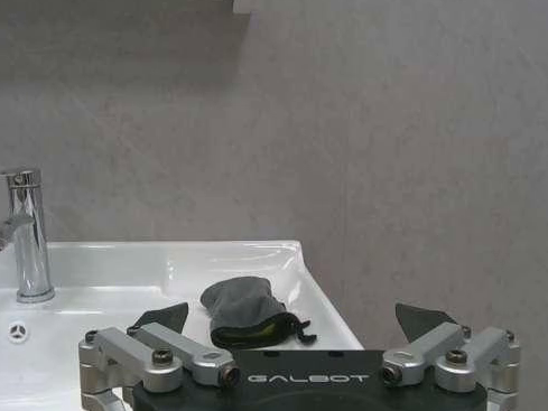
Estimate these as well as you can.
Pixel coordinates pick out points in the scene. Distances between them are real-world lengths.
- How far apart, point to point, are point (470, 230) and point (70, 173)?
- Around 689 mm.
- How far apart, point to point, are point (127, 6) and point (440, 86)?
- Around 524 mm.
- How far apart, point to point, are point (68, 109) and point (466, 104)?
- Around 656 mm.
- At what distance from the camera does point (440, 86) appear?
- It's roughly 749 mm from the lens.
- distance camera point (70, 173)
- Roughly 685 mm.
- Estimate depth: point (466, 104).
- Looks like 759 mm.
